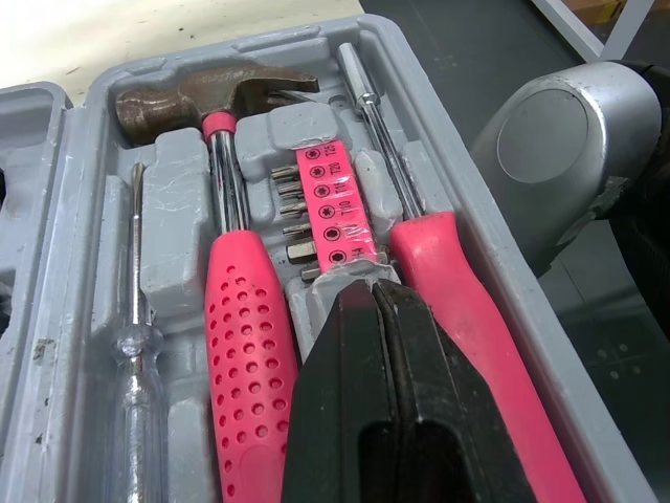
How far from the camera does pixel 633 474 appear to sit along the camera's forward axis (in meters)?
0.080

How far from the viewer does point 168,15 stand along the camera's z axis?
20.4 cm

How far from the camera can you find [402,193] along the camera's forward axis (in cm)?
12.4

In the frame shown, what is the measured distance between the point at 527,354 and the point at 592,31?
149.1 cm

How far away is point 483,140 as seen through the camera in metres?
0.295

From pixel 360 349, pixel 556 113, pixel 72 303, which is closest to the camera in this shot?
pixel 360 349

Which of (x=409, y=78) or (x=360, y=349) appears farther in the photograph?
(x=409, y=78)

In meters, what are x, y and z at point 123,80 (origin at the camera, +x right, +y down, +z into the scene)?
(-0.079, -0.064, 0.152)

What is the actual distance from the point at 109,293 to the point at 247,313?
39mm

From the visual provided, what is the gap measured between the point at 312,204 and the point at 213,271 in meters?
0.033

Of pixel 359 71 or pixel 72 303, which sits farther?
pixel 359 71

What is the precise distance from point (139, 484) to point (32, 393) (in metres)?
0.032

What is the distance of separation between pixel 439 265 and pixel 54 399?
98mm

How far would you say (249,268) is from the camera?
10.9 cm

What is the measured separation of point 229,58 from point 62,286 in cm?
10.1

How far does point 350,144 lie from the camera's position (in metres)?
0.137

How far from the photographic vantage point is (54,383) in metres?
0.098

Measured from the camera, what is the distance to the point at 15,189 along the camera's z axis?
5.25 inches

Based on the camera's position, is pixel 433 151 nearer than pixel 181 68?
Yes

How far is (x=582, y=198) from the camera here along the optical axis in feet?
0.781

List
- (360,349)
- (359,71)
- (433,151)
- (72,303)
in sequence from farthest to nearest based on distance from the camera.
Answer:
(359,71) → (433,151) → (72,303) → (360,349)

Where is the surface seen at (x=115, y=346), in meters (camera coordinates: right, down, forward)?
(-0.057, 0.024, 0.105)

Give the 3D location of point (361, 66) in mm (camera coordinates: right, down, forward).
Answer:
(9, -69, 153)
